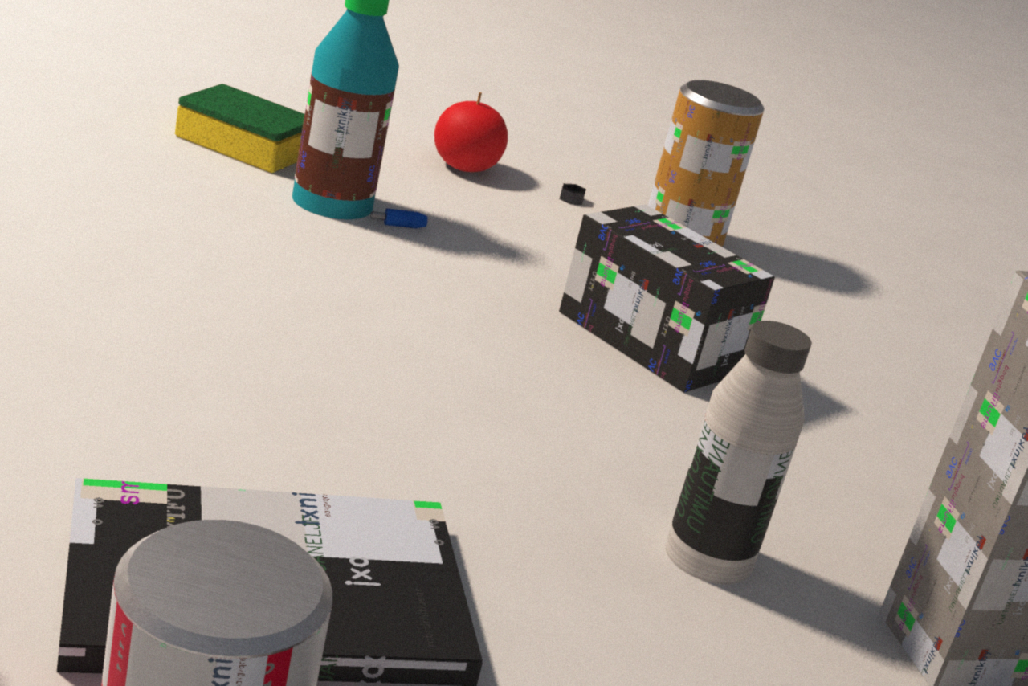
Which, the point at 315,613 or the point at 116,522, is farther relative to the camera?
the point at 116,522

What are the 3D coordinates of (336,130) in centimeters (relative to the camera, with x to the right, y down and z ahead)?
(-12.5, -14.9, 105.1)

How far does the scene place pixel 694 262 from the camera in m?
0.955

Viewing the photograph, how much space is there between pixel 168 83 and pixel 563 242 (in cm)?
37.7

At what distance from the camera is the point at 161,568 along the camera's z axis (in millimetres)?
508

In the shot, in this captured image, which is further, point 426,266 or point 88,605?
point 426,266

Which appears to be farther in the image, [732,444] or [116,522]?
[732,444]

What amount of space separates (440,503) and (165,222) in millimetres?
365

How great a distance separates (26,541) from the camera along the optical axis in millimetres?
681

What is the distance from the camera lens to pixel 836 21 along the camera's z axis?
2044 mm

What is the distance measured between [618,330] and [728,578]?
25.4 cm

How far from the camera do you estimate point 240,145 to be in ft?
3.717

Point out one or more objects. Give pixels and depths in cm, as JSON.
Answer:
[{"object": "bottle", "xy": [347, 115], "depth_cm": 104.6}, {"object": "sponge", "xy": [241, 126], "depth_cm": 112.7}]

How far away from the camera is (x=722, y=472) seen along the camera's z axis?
29.31 inches

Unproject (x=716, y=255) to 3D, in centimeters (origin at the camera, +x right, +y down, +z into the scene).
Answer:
(13.2, -5.7, 97.5)

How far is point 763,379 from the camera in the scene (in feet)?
2.389

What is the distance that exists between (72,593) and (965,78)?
1546 mm

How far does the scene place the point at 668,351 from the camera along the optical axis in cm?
95.6
